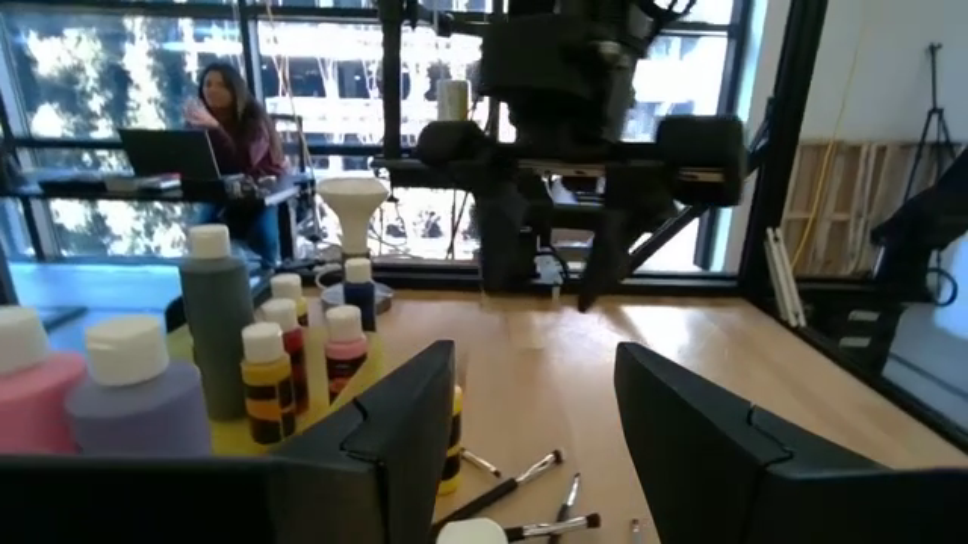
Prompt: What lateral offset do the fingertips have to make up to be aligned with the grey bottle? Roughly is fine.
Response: left 9 in

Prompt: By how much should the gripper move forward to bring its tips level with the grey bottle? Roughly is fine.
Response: 10 in

